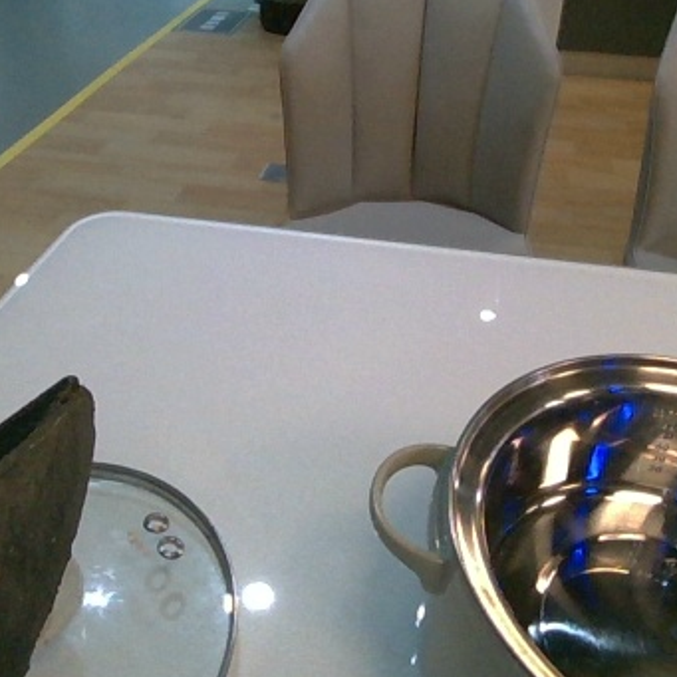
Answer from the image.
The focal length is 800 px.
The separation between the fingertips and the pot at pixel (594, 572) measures 40 cm.
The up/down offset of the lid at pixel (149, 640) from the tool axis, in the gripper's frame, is 35 cm down.
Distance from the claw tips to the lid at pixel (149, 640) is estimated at 42 cm.
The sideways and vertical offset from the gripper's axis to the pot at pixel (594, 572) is 13 cm right and 31 cm down.
